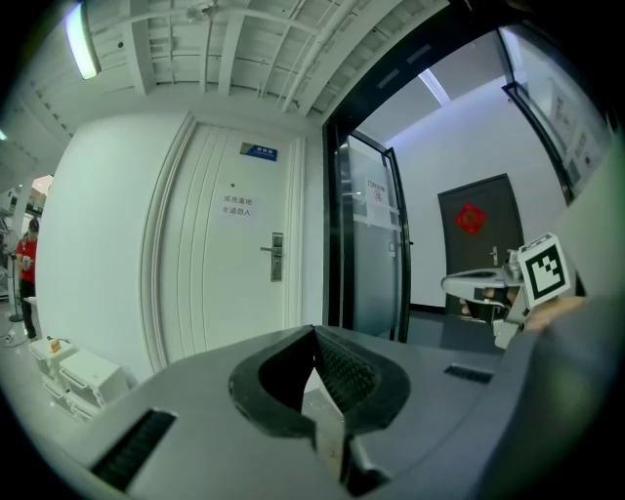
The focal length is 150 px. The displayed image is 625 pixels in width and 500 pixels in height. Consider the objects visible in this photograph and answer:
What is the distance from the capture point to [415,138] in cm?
346.5

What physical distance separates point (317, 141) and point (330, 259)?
1259 mm

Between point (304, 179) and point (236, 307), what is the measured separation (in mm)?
1094

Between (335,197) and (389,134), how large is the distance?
204.19 inches

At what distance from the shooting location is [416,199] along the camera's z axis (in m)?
3.571

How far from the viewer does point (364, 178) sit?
4.226ft

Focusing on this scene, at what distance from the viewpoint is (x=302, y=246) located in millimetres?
1063

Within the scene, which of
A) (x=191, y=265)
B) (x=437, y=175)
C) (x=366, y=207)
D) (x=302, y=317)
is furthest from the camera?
(x=437, y=175)

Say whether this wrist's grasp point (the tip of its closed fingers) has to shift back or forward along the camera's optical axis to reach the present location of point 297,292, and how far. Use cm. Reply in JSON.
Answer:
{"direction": "forward", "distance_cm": 88.9}

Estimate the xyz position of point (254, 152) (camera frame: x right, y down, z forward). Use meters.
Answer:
(-0.491, -0.801, 1.029)

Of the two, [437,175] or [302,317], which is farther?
[437,175]

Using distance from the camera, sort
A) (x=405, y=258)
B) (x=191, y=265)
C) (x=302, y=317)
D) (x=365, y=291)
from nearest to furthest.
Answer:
(x=191, y=265)
(x=302, y=317)
(x=365, y=291)
(x=405, y=258)

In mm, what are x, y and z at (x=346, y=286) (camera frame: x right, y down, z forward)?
(222, 254, 998)

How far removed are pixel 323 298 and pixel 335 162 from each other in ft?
3.857

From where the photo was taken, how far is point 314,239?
3.774 feet

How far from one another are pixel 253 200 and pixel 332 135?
109.3 cm

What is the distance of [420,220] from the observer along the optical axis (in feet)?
11.352

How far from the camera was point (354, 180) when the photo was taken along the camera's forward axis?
3.964ft

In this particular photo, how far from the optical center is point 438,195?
9.907 ft

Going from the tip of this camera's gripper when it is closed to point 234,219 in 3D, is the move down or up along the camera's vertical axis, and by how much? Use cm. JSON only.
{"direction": "up", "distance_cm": 26.3}

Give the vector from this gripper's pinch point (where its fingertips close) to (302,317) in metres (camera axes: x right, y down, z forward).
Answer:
(-0.095, 0.436, 0.897)

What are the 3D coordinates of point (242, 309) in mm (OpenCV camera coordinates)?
(-460, 378, 854)

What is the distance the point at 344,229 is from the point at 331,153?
809 mm

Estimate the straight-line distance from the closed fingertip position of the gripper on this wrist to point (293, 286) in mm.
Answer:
923

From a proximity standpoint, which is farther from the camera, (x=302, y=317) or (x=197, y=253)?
(x=302, y=317)

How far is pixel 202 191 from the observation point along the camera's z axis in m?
0.817

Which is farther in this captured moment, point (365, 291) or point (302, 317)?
point (365, 291)
